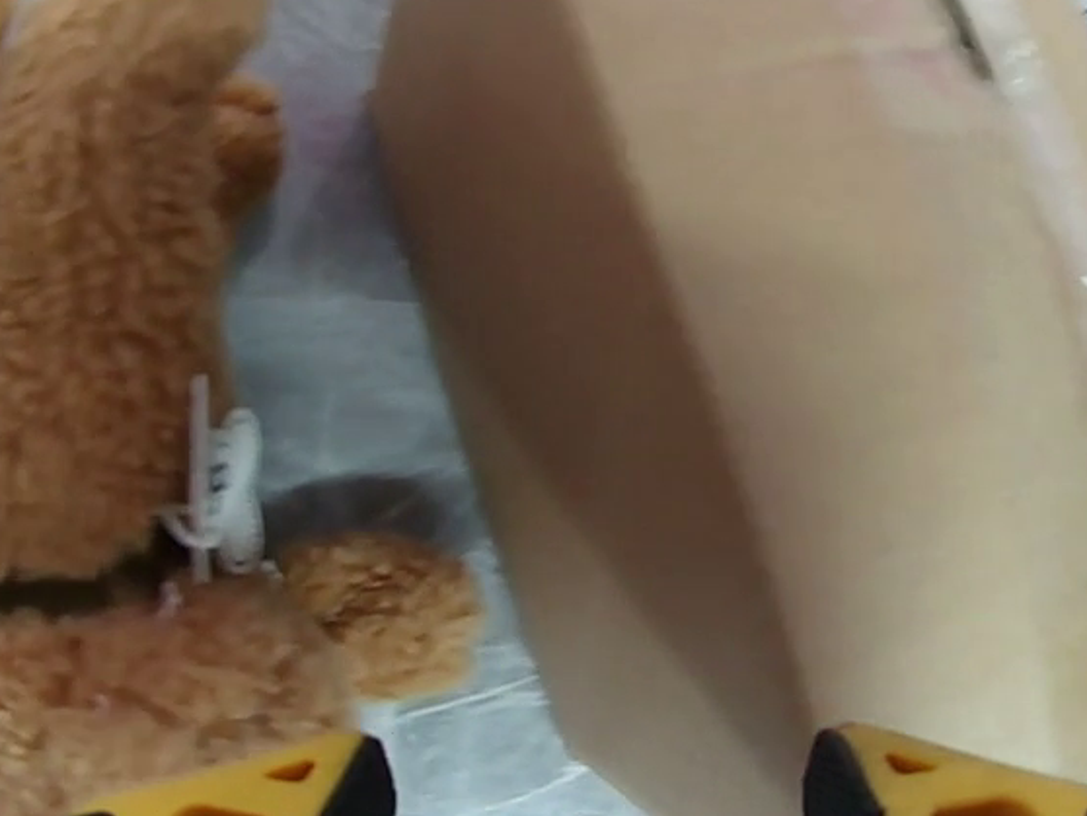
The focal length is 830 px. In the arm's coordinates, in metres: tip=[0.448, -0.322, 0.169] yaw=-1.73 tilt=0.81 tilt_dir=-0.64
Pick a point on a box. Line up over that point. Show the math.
Box: pixel (782, 298)
Where the gripper would land: (403, 638)
Offset right in the picture ≈ 0.016 m
Offset up in the picture ≈ 0.057 m
Picture right, in the arm's axes = (cos(yaw), sin(yaw)) = (cos(-1.73), sin(-1.73)) = (-0.159, -0.987)
Picture up, in the arm's axes = (-sin(yaw), cos(yaw)) = (0.987, -0.159)
Move = offset right × picture right + offset up × picture up = 0.016 × (-0.159, -0.987) + 0.057 × (0.987, -0.159) = (0.054, -0.025) m
New position = tip + move = (0.448, -0.322) + (0.054, -0.025) = (0.502, -0.347) m
Length of the move = √(0.054² + (-0.025)²) = 0.060 m
Lined up already (within 0.02 m)? 0.060 ≥ 0.02, so no
